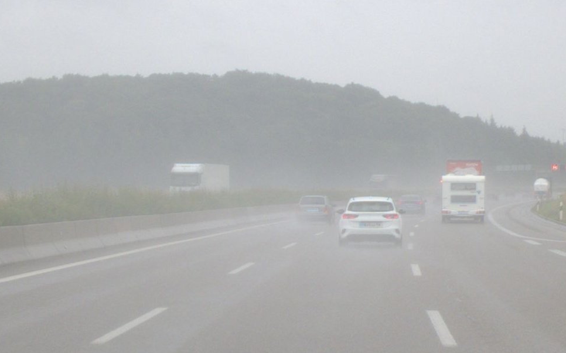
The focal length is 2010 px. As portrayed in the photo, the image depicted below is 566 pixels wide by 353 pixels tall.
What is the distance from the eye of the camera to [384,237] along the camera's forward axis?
179 ft

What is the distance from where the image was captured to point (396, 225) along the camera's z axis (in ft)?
179

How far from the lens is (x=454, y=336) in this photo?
21524 millimetres

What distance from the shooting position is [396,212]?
5471 centimetres
